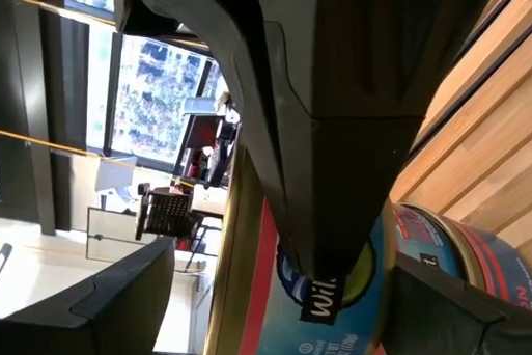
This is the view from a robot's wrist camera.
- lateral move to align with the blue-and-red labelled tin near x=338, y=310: 0.6 inches to the right.
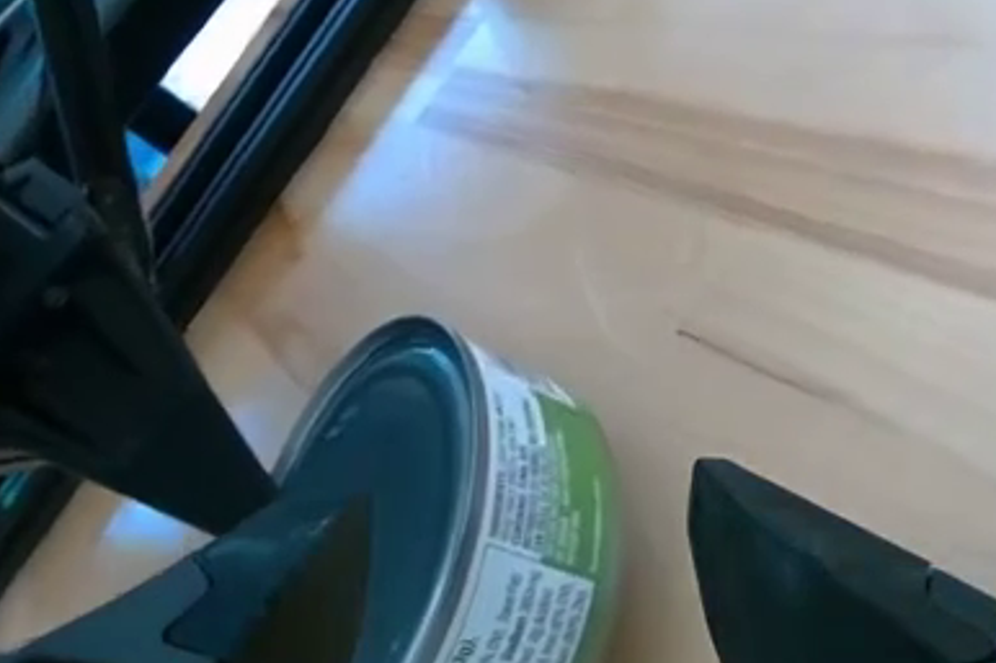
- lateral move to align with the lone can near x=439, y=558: 0.5 inches to the left.
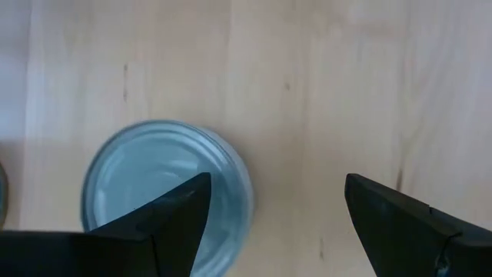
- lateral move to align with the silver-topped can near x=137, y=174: 2.3 inches to the left.
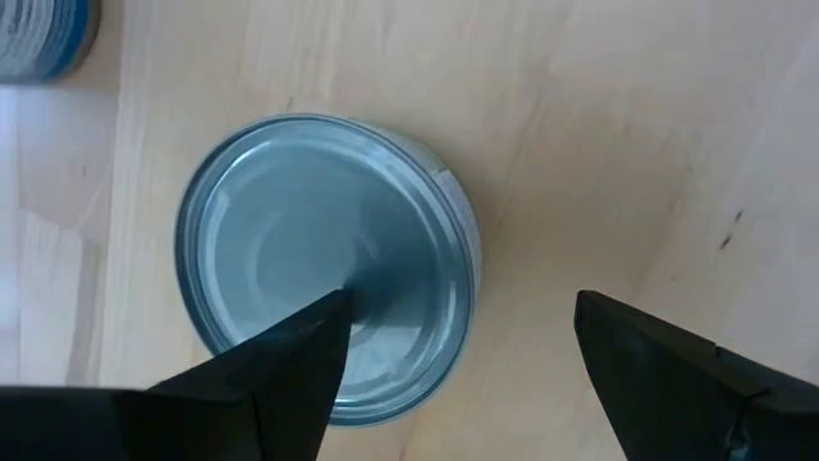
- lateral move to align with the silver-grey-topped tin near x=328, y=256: 1.2 inches to the left.
